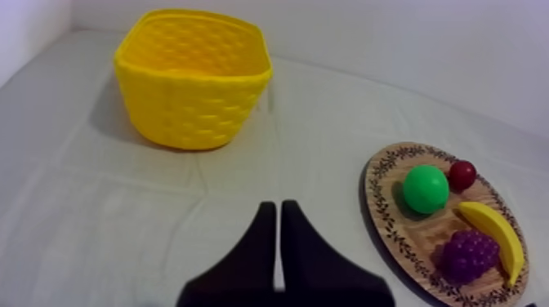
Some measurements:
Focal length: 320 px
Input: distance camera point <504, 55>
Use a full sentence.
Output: Relative to the camera, point <504, 55> sits at a depth of 0.655 m.
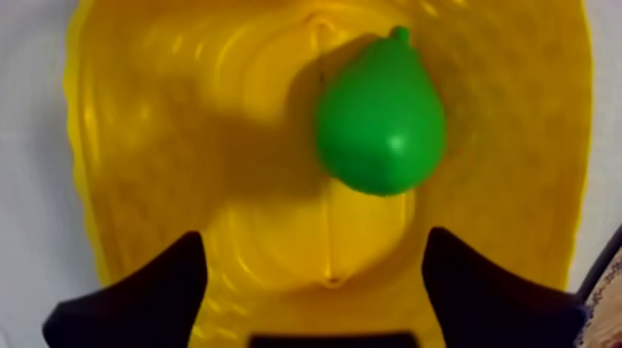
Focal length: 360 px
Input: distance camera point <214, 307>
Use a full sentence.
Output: Relative to the camera, point <214, 307> sits at a depth of 0.229 m.
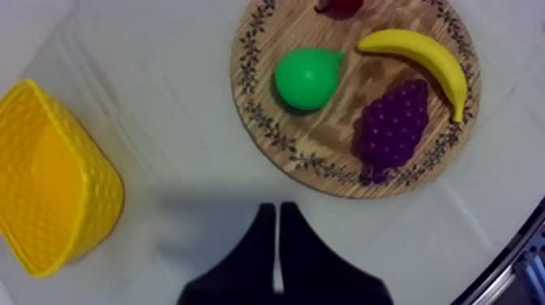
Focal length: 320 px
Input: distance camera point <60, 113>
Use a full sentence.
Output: Relative to the camera, point <60, 113> sits at a depth of 0.317 m.
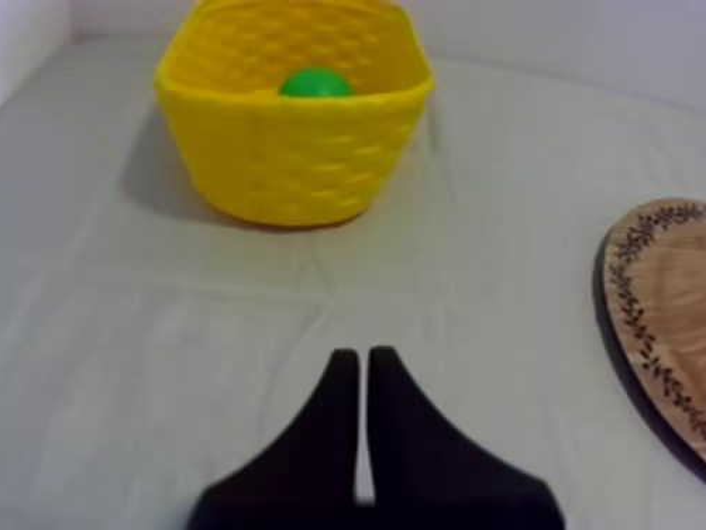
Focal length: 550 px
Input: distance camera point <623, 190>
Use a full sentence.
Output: Relative to the camera, point <623, 190> sits at a depth of 0.499 m.
